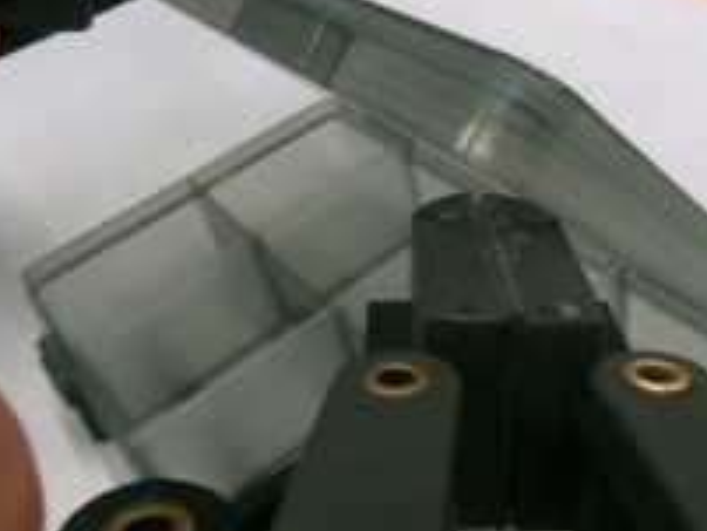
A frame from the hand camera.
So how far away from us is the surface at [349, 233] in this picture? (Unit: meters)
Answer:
0.271 m, roughly.
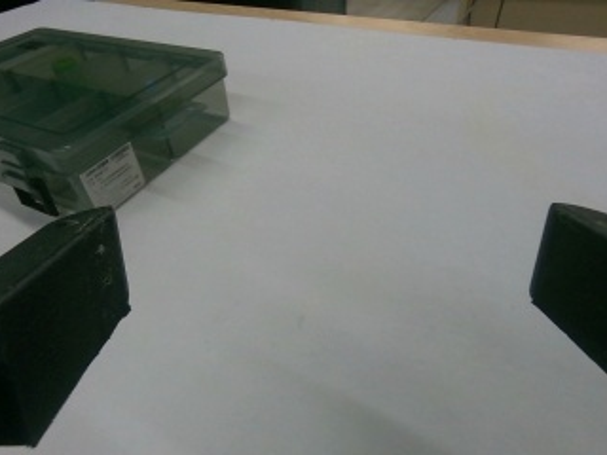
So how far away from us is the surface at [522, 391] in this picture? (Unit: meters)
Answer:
0.141 m, roughly.
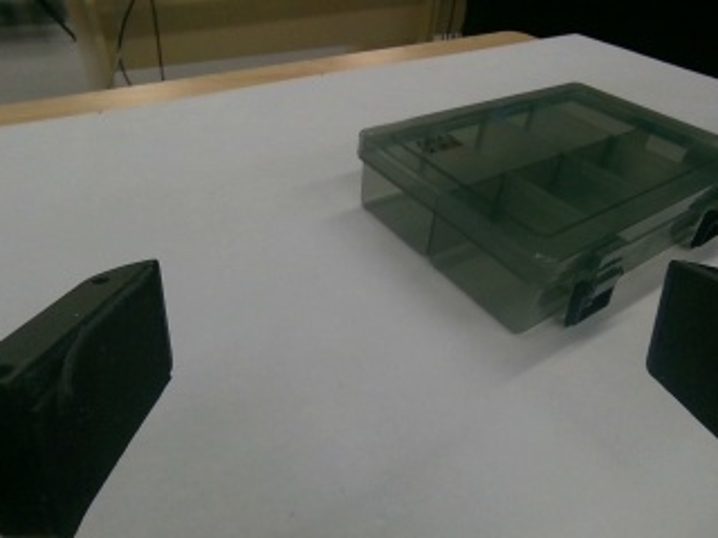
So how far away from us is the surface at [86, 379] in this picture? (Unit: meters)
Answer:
0.066 m, roughly.
